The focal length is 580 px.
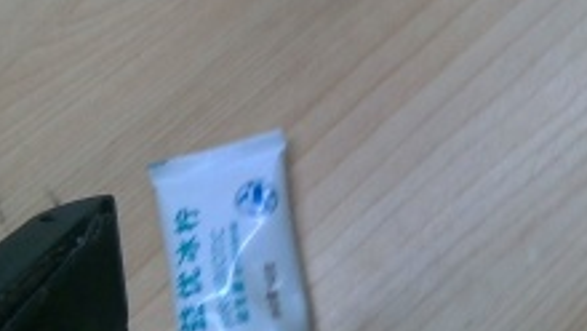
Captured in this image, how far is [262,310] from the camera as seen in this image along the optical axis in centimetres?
16.0

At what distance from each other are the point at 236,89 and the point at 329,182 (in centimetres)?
4.9

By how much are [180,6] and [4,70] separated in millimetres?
78

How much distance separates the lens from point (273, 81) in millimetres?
200

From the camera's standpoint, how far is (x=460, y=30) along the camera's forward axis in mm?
185

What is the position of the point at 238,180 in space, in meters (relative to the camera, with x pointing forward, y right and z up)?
(0.178, -0.016, -0.005)

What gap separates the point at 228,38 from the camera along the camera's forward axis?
21.1 centimetres

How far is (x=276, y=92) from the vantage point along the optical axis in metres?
0.198

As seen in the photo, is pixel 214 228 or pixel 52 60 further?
pixel 52 60

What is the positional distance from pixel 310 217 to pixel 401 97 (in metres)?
0.048

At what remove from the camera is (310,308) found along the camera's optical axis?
0.566ft

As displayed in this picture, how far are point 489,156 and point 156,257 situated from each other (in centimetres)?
11.1

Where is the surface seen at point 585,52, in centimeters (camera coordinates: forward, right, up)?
(17.0, 8.8, 3.4)

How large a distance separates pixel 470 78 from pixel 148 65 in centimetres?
11.6

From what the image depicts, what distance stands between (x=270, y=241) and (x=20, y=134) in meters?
0.117

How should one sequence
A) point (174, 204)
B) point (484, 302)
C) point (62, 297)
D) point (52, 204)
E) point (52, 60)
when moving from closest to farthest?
1. point (62, 297)
2. point (484, 302)
3. point (174, 204)
4. point (52, 204)
5. point (52, 60)

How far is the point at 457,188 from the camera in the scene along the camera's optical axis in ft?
0.557

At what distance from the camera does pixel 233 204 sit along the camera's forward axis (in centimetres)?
17.3

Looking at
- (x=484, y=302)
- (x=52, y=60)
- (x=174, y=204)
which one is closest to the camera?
(x=484, y=302)

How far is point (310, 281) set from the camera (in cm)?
17.5

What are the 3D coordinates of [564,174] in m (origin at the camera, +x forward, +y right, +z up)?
(0.162, 0.078, -0.003)

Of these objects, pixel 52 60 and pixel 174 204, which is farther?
pixel 52 60

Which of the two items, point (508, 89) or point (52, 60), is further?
point (52, 60)
